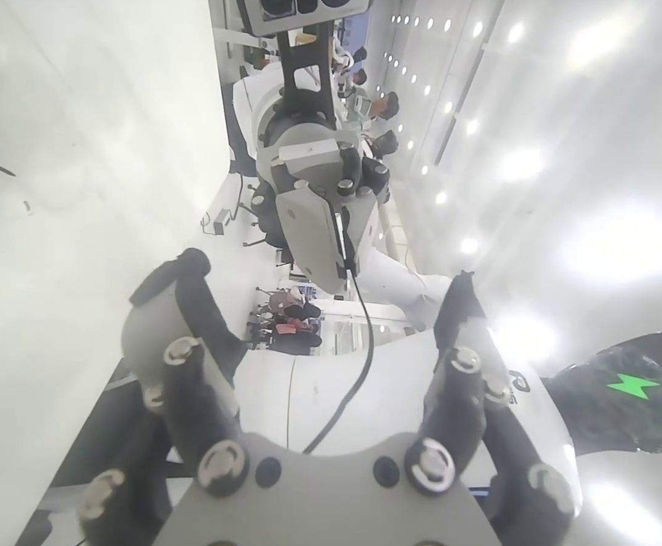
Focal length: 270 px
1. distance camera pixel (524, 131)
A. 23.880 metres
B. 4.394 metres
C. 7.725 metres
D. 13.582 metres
B. 4.394 metres
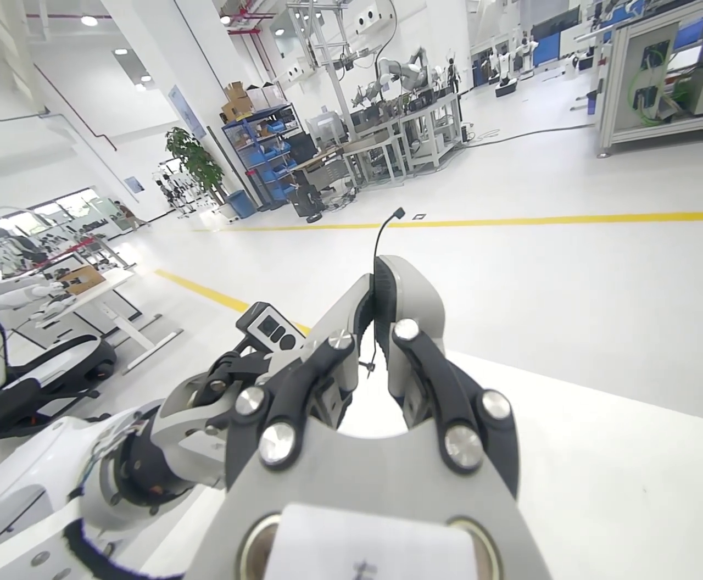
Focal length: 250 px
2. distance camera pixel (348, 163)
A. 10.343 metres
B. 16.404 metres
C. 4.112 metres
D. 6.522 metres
C. 4.112 metres
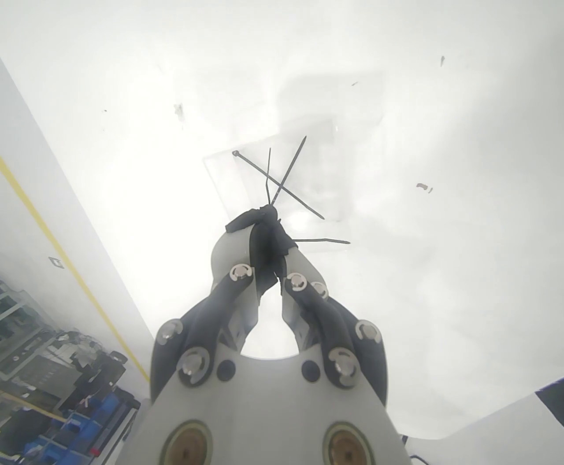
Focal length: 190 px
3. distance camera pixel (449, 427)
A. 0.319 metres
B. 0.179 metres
A. 0.319 metres
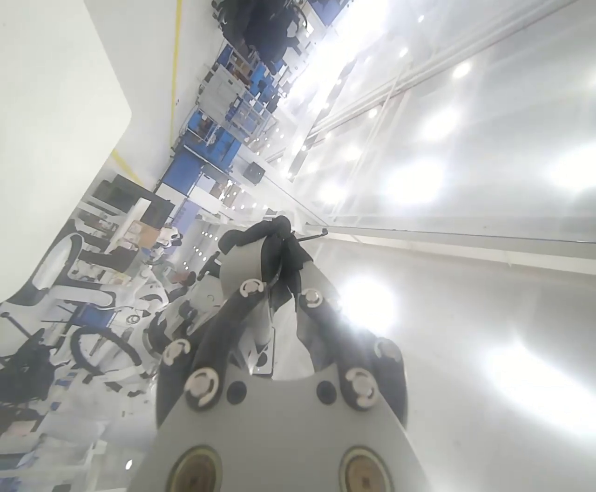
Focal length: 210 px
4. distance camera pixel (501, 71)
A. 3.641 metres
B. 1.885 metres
A. 3.641 metres
